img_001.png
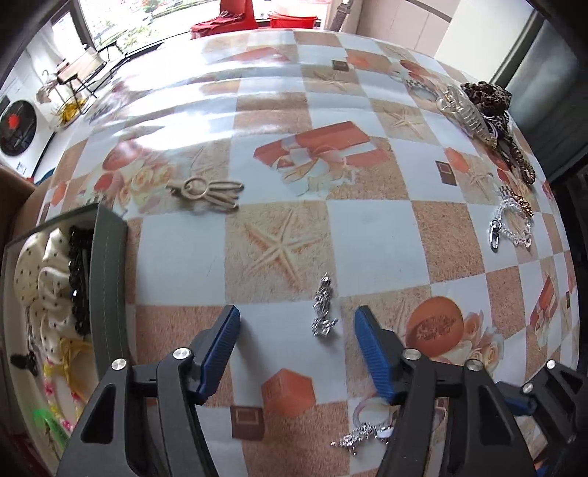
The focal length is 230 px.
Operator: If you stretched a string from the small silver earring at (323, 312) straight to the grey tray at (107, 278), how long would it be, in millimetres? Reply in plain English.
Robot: The distance from the small silver earring at (323, 312) to the grey tray at (107, 278) is 135 mm.
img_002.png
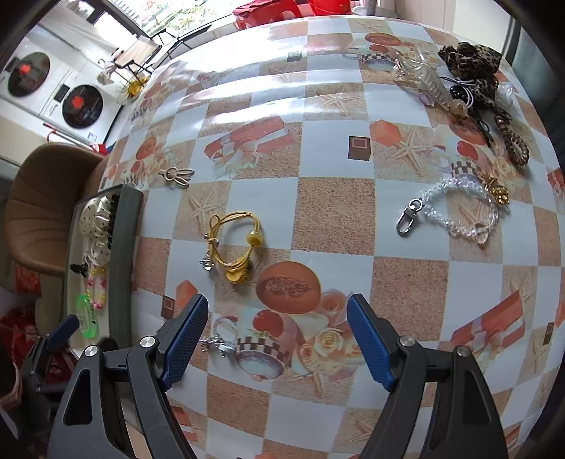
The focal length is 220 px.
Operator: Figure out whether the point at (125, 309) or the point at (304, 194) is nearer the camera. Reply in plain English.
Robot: Of the point at (304, 194) and the point at (125, 309), the camera is closer to the point at (304, 194).
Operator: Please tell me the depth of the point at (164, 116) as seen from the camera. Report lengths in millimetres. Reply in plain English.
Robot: From the viewpoint of this photo, the point at (164, 116) is 275 mm away.
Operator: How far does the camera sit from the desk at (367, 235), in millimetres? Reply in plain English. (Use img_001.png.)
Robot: The distance from the camera to the desk at (367, 235) is 141 mm.
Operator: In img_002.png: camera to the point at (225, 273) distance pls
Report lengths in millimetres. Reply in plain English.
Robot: The point at (225, 273) lies at roughly 188 mm from the camera.
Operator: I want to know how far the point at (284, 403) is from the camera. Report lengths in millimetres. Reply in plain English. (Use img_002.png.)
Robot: The camera depth at the point at (284, 403) is 150 mm.
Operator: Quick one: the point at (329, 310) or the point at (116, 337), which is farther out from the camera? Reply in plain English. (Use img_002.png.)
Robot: Depth comparison of the point at (116, 337) and the point at (329, 310): the farther is the point at (116, 337).
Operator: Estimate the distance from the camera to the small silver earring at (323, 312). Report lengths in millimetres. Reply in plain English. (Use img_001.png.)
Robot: The small silver earring at (323, 312) is at a depth of 126 mm.
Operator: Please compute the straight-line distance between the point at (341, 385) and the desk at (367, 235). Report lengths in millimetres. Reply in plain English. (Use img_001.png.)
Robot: Measured in 3D, the distance from the point at (341, 385) to the desk at (367, 235) is 95 mm.
